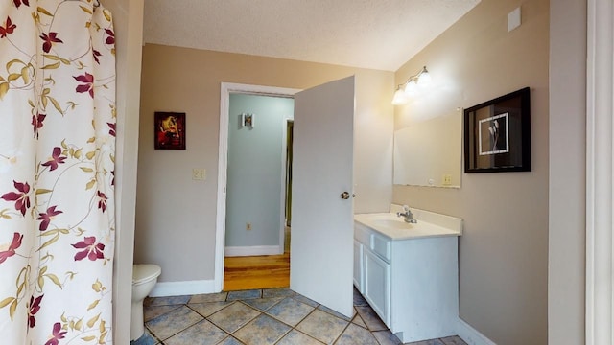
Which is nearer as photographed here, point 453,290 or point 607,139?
point 607,139

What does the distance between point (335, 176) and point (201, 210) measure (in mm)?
1301

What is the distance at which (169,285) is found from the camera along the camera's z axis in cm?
227

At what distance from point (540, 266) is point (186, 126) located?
8.88 feet

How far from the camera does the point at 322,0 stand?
5.54ft

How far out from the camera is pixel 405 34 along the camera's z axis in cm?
206

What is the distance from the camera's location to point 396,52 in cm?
233

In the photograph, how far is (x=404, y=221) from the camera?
221 centimetres

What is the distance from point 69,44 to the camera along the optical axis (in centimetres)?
96

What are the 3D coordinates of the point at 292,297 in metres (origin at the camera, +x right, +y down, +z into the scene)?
(-0.13, 1.14, 2.27)

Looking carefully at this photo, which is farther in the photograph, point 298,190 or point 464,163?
point 298,190

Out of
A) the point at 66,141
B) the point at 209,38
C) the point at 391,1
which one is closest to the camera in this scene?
the point at 66,141

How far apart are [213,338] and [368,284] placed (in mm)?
1201

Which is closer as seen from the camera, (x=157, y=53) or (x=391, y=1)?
(x=391, y=1)

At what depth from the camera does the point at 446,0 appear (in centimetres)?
166

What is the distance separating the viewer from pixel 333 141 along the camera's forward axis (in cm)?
211

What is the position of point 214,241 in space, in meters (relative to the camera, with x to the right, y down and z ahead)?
(-0.88, 0.65, 2.38)

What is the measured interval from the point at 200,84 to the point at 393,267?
2284 mm

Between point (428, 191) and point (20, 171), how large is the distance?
2.35m

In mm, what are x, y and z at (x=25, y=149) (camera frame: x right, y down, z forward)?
(-848, -68, 753)

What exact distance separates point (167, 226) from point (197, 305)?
0.74m

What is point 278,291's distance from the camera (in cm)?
237

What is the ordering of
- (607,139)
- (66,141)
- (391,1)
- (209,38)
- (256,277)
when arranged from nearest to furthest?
1. (607,139)
2. (66,141)
3. (391,1)
4. (209,38)
5. (256,277)
